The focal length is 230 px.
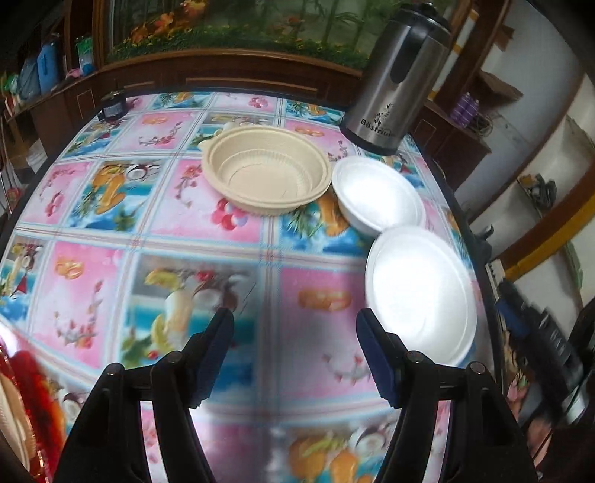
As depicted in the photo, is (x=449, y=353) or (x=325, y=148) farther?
(x=325, y=148)

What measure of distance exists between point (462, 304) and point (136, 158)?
459 mm

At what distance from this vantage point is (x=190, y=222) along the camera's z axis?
0.223m

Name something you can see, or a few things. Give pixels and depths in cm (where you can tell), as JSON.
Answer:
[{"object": "small white foam bowl", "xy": [378, 195], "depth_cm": 29.3}, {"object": "large white foam bowl", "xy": [422, 293], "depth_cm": 23.1}, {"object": "worktop", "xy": [93, 207]}, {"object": "steel thermos jug", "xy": [396, 80], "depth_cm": 24.0}]

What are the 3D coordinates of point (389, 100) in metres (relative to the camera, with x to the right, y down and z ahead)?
(0.154, -0.247, 0.292)

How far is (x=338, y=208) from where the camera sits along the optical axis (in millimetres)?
279

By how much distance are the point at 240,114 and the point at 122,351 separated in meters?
0.395

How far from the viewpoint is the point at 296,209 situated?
26.3 cm

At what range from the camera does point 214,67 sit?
0.765 m

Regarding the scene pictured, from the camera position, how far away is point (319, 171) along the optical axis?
25.4 cm

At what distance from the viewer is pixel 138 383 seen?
5.9cm

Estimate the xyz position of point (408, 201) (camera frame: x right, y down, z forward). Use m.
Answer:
(0.150, -0.066, 0.273)

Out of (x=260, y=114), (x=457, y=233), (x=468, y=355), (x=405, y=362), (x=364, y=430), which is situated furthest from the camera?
(x=260, y=114)

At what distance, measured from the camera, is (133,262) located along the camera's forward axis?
0.609ft

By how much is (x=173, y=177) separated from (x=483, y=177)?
1.698 meters

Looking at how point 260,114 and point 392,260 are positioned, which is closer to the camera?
point 392,260

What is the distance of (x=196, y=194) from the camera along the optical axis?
24.3cm

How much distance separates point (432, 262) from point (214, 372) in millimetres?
238
